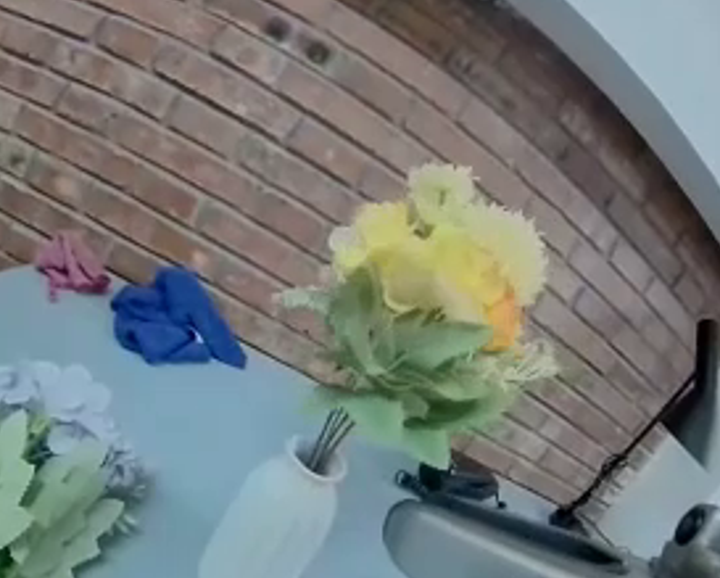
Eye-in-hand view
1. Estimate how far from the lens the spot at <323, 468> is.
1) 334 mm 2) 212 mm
2
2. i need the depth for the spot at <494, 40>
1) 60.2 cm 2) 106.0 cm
1
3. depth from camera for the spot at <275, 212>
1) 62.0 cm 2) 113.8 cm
1
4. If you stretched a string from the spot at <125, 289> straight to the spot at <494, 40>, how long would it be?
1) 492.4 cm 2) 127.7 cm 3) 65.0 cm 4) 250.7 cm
3
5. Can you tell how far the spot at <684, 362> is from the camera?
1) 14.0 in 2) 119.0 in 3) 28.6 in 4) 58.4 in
3
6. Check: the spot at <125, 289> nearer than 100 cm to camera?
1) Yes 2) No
1
